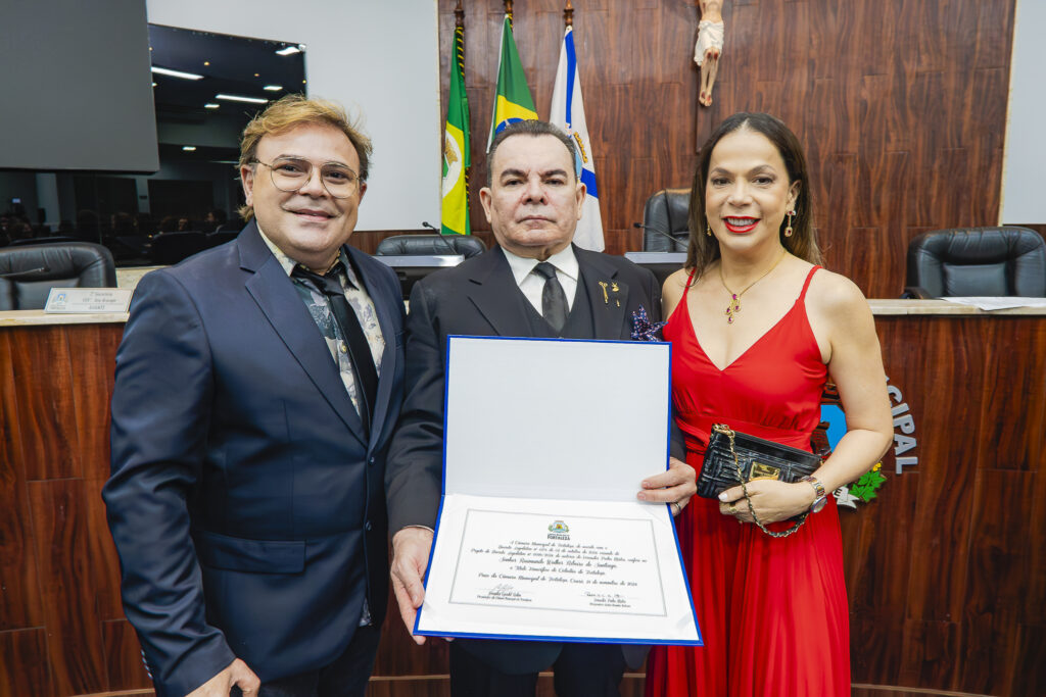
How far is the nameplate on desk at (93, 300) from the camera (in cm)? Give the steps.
Endpoints: (46, 301), (130, 301)
True span ≈ 26.2 cm
Apparent span = 130 - 46 = 84 px
Focal length ≈ 590 px
Distance from the camera = focal length · true span / apparent span = 590 · 26.2 / 84 = 184.0 cm
